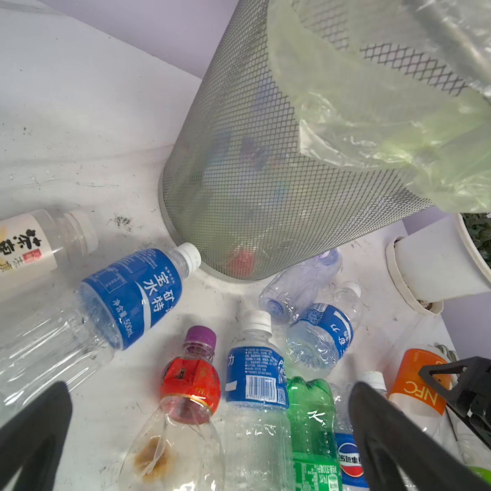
Operator: If you edit the photo so the blue-labelled bottle seen at (76, 348) and the wide white cap seen at (256, 319) trade places, would the wide white cap seen at (256, 319) then be on the left or right of the blue-labelled bottle seen at (76, 348)?
(a) right (b) left
Robot: b
Operator: In a mirrored, selfie-style preview of this shot, which way from the blue-labelled bottle seen at (76, 348) is the wide white cap seen at (256, 319): right or left?
(a) right (b) left
Robot: b
